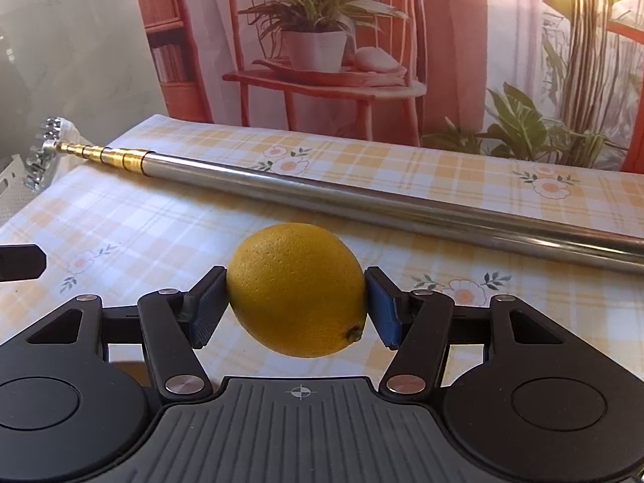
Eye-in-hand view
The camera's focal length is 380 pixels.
The long metal pole lies at roughly 24 cm from the camera.
The distance of the lemon at (x=295, y=283) from the long metal pole at (x=499, y=230) is about 19 cm.
The lemon is roughly 4 cm across.
